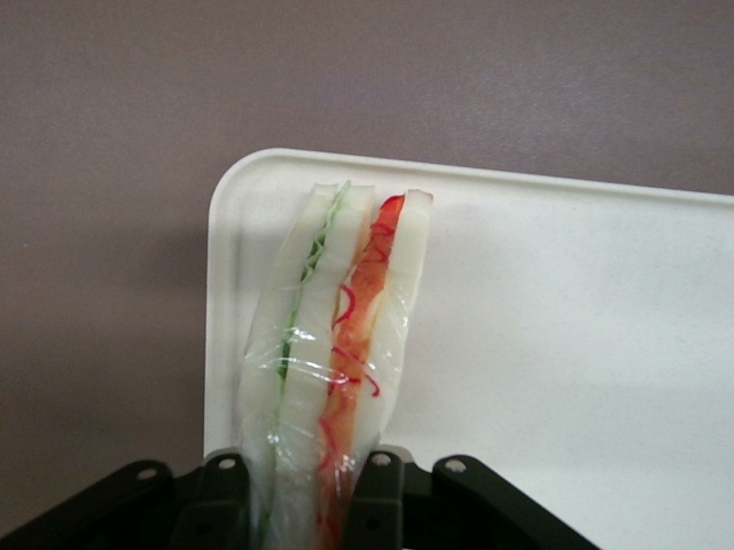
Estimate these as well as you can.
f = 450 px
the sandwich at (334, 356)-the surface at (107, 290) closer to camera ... The sandwich at (334, 356).
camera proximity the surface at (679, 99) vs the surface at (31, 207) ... The surface at (679, 99).
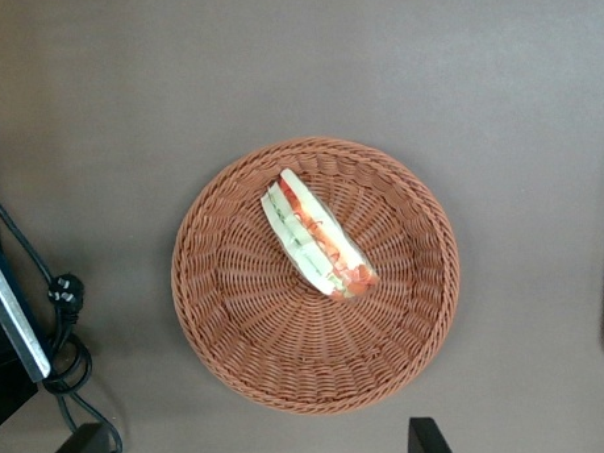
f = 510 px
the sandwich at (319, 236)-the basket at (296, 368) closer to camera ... The sandwich.
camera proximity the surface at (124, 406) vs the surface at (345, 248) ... The surface at (345, 248).
